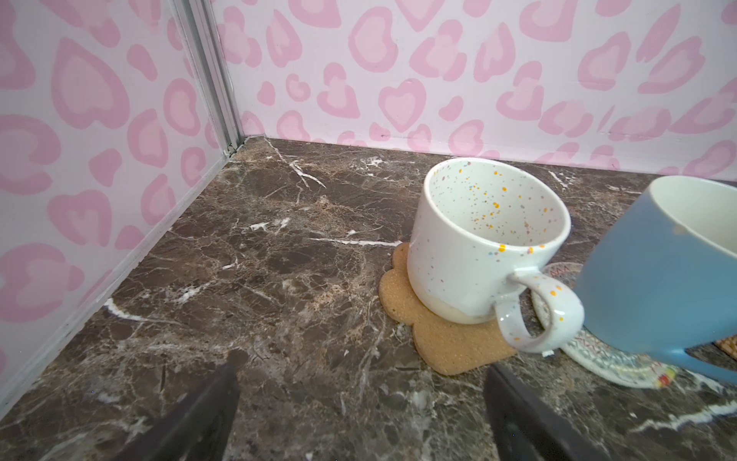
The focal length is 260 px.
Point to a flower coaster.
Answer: (450, 343)
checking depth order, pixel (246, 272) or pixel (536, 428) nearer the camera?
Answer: Pixel (536, 428)
